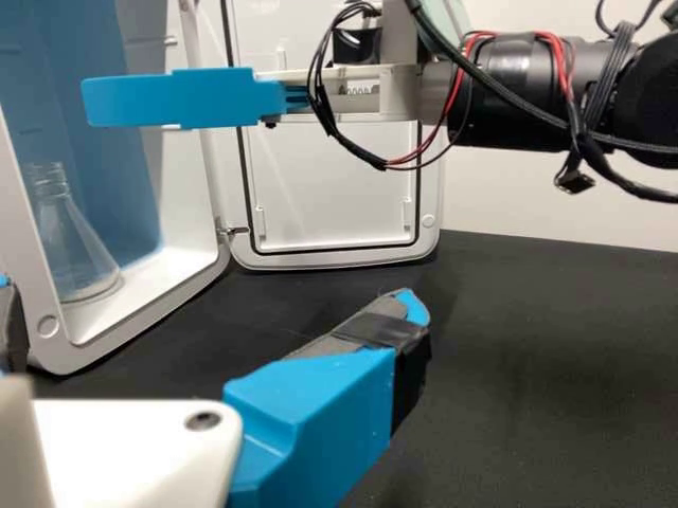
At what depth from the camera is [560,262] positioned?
1.979ft

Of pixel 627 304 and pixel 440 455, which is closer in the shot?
pixel 440 455

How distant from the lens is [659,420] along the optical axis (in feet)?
1.127

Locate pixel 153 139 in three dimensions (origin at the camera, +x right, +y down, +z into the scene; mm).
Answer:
(-218, -139, 568)

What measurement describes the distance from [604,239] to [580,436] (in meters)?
0.424

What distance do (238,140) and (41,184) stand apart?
0.680 feet

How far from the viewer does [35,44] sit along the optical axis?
55.5 cm

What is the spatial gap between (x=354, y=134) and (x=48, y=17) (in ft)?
1.224

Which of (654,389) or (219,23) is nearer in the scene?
(654,389)

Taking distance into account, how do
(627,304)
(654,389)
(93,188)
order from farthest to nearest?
(93,188) → (627,304) → (654,389)

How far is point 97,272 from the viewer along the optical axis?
517 millimetres

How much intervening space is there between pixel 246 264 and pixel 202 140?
16.1 centimetres

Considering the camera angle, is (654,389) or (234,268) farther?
(234,268)

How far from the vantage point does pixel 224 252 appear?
0.612 meters

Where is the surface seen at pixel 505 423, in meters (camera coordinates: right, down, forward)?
(0.122, 0.122, 0.346)

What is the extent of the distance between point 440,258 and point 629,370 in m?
0.275

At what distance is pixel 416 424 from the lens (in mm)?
348

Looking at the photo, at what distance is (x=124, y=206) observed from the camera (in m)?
0.618

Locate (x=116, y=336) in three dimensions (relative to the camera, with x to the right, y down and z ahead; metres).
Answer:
(-0.211, 0.077, 0.457)

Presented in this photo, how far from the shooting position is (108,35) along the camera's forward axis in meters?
0.537

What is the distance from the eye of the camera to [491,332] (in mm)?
459

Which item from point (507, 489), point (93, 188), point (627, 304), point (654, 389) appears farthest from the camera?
point (93, 188)

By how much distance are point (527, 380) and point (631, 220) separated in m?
0.388
